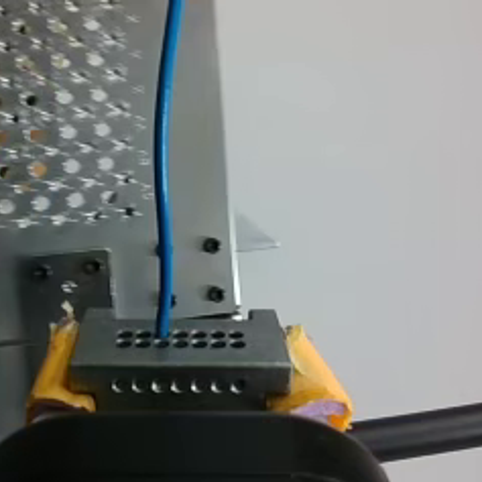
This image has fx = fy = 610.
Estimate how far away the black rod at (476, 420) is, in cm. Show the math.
Actual size ≈ 2.7 cm
Opposite edges: (474, 405), (480, 445)
Size in the image = √((480 − 474)² + (445 − 405)²) = 40 px
Depth = focal length × actual size ÷ size in the image = 610 × 2.7 ÷ 40 = 41.2 cm
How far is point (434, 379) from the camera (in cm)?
43.0
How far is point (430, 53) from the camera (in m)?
0.40
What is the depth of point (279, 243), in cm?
40.0
